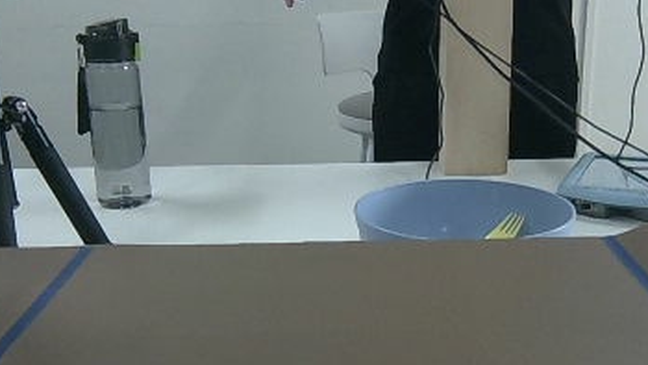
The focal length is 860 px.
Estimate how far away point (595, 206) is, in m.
1.046
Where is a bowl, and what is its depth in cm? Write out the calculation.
Location: (430, 208)
Opposite edges: (354, 209), (574, 209)
Span in the image = 574 − 354 = 220 px
Real span ≈ 19.7 cm
Depth = focal length × real span / span in the image = 860 × 19.7 / 220 = 77.0 cm
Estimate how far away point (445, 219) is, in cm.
83.9
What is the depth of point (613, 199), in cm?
103.6
